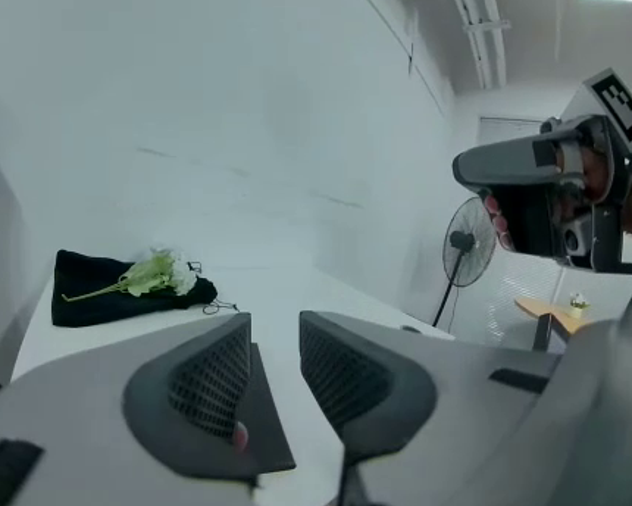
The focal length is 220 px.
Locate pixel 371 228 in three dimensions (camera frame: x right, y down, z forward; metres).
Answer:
(0.316, -0.132, 1.271)

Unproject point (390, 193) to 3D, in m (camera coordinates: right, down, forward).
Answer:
(0.464, -0.351, 1.328)

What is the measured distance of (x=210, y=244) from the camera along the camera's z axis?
0.611 metres

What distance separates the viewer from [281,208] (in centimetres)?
75.9

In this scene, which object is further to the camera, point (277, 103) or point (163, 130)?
point (277, 103)

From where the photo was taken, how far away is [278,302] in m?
0.585

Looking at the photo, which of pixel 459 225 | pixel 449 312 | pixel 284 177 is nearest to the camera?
pixel 284 177

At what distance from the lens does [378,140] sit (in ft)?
3.523

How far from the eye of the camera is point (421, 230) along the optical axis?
1972mm

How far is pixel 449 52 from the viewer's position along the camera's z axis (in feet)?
5.722

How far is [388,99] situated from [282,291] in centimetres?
115.8

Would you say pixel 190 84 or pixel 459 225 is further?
pixel 459 225

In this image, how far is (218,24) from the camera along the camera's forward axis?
1.205 feet

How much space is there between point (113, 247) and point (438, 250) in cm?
259.6

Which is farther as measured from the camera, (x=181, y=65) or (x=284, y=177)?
(x=284, y=177)

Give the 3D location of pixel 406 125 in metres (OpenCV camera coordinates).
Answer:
(0.616, -0.788, 1.268)

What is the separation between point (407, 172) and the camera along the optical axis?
1.448 m

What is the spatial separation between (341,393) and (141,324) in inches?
15.47

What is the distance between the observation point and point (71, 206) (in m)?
0.309

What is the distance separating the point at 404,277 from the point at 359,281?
844 mm

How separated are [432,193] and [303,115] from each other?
68.49 inches

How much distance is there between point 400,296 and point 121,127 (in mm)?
2257

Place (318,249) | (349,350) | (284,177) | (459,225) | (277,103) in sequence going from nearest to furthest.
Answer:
(349,350), (277,103), (284,177), (318,249), (459,225)
